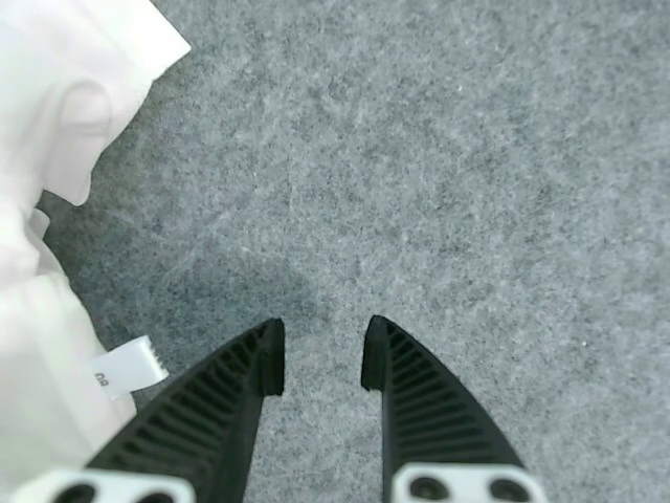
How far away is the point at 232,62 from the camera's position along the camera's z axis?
157 millimetres

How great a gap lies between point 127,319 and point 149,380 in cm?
5.2

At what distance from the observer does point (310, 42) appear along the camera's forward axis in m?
0.152

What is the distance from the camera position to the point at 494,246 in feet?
0.491

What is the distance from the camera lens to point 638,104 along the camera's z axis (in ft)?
0.453

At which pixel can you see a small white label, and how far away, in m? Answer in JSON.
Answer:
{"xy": [125, 368], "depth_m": 0.130}

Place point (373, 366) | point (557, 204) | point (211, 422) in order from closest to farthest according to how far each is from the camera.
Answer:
1. point (211, 422)
2. point (373, 366)
3. point (557, 204)

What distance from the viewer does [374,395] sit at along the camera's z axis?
16.3cm

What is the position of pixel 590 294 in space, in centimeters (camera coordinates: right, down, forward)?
(7.7, 1.3, 14.7)

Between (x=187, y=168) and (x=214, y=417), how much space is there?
9.9cm

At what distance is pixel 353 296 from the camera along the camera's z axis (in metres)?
0.159

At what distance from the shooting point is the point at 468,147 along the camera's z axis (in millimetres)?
147

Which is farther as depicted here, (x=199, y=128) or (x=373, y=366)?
(x=199, y=128)

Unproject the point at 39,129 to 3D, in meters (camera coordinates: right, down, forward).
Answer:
(-0.087, -0.035, 0.135)

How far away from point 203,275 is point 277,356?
0.202 feet

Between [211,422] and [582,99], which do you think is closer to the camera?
[211,422]

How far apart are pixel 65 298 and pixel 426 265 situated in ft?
0.351

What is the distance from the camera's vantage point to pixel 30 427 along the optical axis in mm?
122
